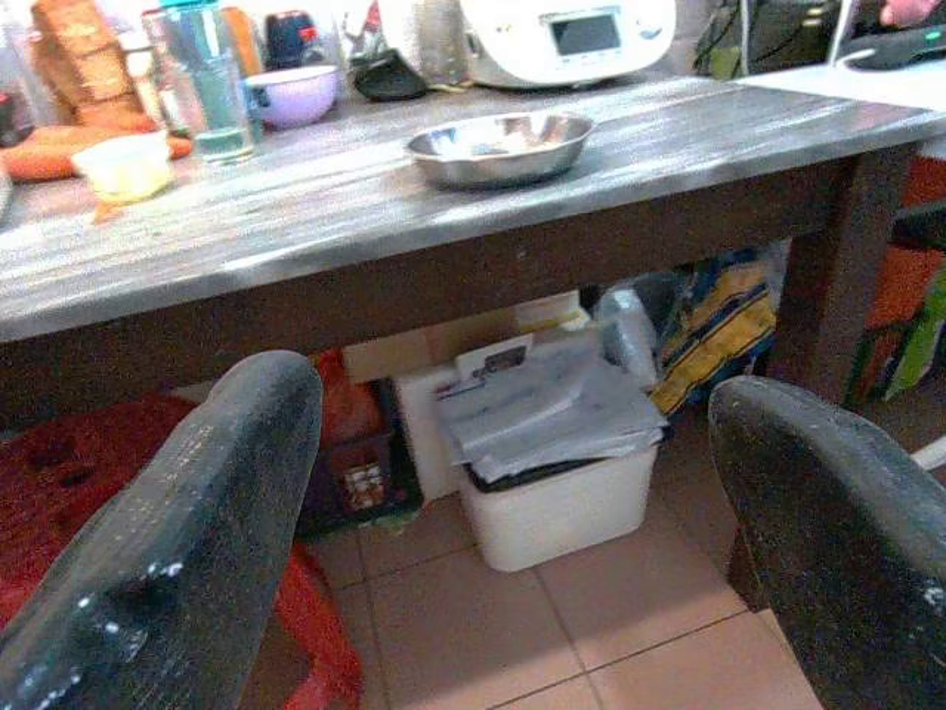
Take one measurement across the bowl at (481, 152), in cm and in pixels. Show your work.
Actual size: about 12.9 cm
Opposite edges: (414, 160), (584, 142)
Size in the image = sqrt((584 - 414)^2 + (160 - 142)^2) = 171 px
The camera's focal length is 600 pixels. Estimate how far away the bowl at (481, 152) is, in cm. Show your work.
Distance = focal length * actual size / size in the image = 600 * 12.9 / 171 = 45.3 cm
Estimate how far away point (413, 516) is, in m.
1.143
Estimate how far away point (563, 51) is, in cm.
76.8
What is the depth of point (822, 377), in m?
0.653
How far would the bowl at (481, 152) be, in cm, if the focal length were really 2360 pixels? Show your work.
Distance = focal length * actual size / size in the image = 2360 * 12.9 / 171 = 178.0 cm
